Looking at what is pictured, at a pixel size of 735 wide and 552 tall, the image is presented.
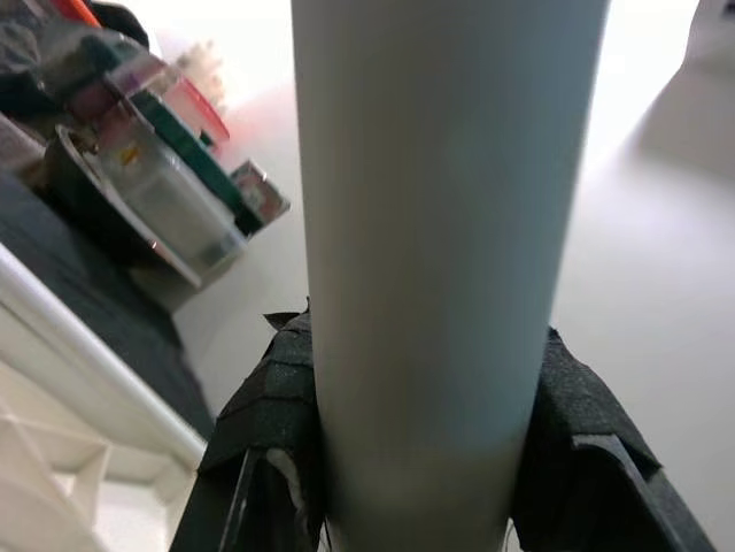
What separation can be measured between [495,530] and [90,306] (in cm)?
72.2

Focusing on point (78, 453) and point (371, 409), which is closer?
point (371, 409)

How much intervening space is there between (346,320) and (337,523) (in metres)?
0.038

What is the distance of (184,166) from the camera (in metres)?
0.912

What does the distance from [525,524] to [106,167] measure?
3.519ft

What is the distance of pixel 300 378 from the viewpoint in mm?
69

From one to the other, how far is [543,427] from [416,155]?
1.61 inches

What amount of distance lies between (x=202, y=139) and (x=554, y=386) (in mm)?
1109

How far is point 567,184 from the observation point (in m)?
0.054

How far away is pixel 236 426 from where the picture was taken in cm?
6.3

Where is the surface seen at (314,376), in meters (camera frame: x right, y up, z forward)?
(-0.008, -0.015, 0.070)

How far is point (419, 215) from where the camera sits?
1.98 inches

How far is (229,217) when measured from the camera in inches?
39.84

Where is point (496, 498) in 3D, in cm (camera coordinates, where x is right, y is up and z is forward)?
(1.8, -3.2, 6.7)

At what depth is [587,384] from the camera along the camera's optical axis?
0.219ft

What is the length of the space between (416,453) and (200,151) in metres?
0.985

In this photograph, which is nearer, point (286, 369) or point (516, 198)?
point (516, 198)

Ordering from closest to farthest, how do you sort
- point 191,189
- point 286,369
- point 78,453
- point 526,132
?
1. point 526,132
2. point 286,369
3. point 78,453
4. point 191,189

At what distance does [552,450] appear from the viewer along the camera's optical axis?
0.061 meters

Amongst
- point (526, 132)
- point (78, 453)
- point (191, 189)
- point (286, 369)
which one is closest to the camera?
point (526, 132)

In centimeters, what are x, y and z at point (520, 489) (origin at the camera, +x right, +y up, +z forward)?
(2.2, -3.1, 6.8)

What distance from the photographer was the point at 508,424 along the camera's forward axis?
6.0 centimetres

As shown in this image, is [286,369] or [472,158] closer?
[472,158]
